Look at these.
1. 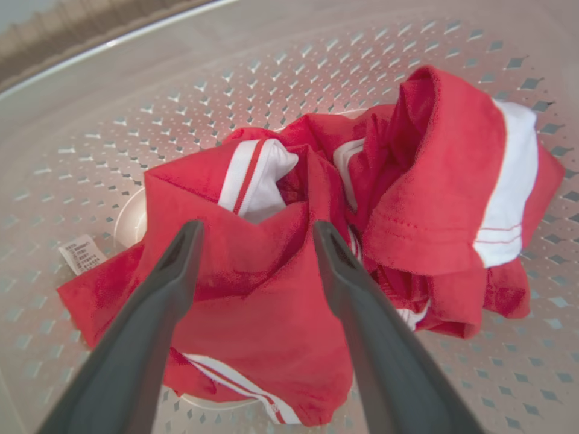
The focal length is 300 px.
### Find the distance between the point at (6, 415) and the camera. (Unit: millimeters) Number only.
95

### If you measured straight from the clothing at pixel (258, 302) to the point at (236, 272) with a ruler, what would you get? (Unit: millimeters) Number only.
15

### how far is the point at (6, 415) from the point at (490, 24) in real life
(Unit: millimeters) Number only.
249

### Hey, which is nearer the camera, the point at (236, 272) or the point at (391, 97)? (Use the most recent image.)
point at (236, 272)

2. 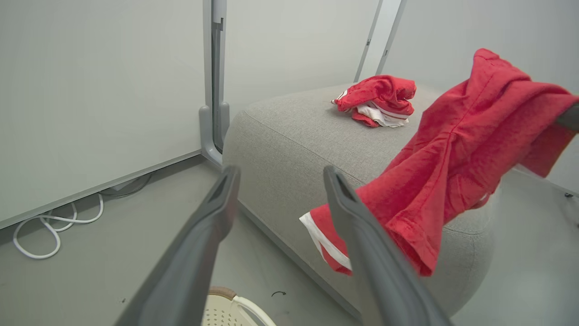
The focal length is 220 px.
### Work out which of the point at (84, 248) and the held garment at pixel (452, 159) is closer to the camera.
held garment at pixel (452, 159)

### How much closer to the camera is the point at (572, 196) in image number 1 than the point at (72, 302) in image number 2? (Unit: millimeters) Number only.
258

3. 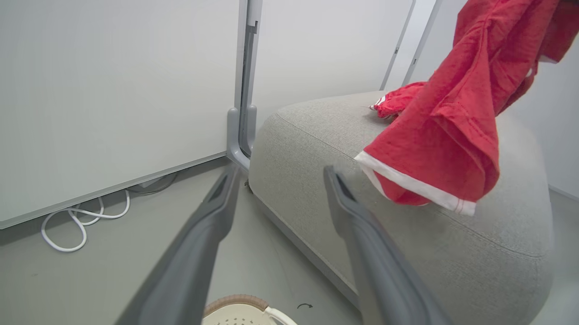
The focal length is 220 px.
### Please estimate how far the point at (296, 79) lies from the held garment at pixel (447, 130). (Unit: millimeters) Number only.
737

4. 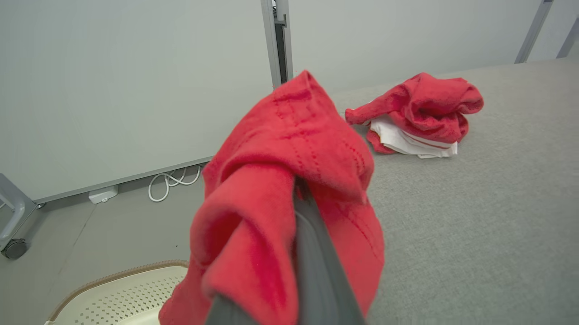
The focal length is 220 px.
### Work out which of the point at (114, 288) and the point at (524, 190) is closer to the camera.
point at (524, 190)

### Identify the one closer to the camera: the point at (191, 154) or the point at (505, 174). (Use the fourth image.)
point at (505, 174)

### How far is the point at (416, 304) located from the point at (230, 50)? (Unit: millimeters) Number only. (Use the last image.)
699

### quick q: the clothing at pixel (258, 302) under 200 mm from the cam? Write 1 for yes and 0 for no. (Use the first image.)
1

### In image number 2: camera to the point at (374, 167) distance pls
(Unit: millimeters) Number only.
354

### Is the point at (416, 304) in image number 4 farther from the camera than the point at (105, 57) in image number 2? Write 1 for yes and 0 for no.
0

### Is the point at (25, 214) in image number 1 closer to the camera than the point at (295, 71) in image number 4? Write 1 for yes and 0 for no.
1

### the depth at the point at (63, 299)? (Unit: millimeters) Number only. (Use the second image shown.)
417

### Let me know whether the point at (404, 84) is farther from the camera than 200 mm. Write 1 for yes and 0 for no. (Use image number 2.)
1

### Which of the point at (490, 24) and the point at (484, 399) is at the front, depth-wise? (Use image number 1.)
point at (490, 24)

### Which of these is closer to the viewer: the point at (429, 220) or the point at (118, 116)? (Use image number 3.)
point at (429, 220)

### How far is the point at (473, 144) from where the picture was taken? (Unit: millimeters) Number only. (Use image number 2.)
178

